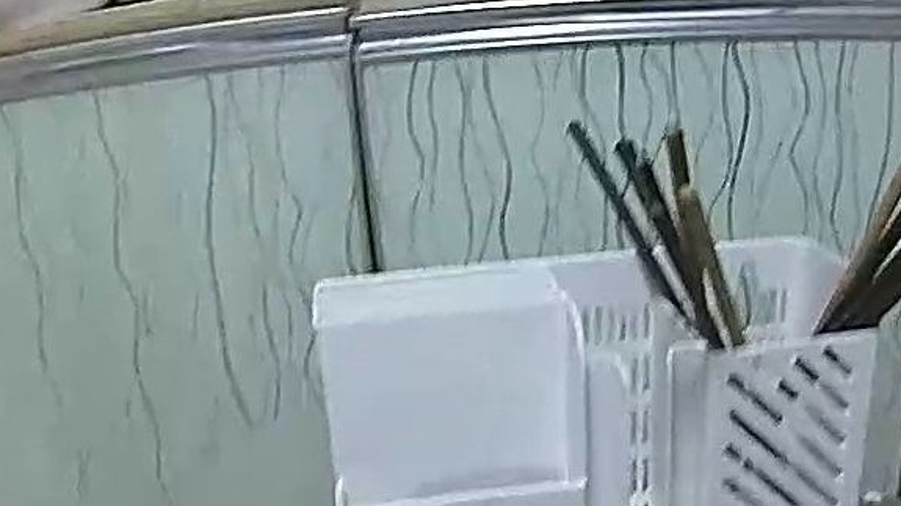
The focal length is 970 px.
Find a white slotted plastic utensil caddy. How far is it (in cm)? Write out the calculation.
Position in the image: (549, 461)
Edge pixels: (337, 482), (866, 432)
Span in pixels = √((866 − 337)² + (482 − 432)²) = 531 px
True span ≈ 23.8 cm
Distance = focal length × true span ÷ span in pixels = 970 × 23.8 ÷ 531 = 43.5 cm
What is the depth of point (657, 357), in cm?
39.4
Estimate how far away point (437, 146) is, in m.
0.731
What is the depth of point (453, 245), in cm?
76.0
